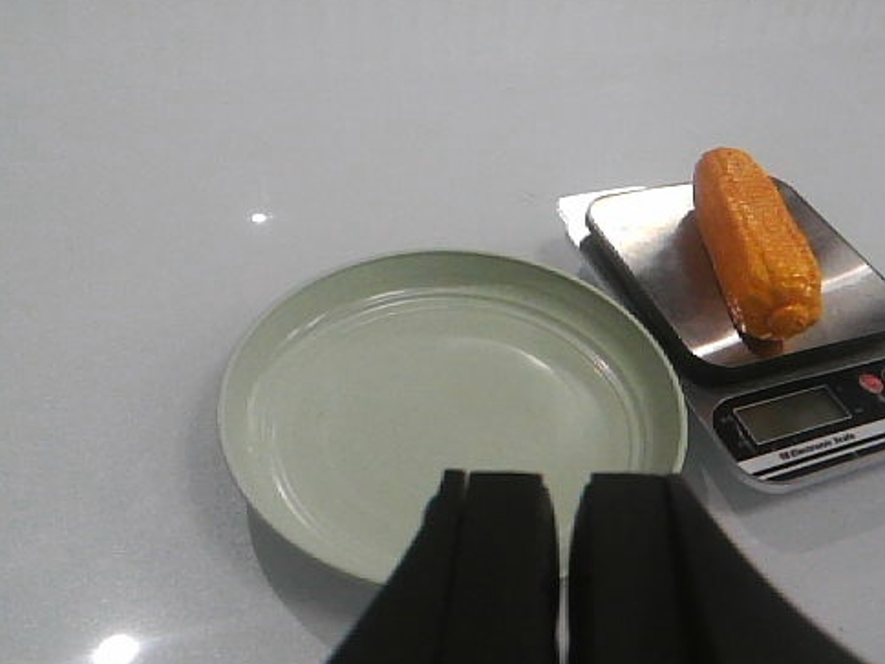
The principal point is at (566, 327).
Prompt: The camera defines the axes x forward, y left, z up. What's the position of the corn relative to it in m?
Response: (0.419, -0.089, 0.037)

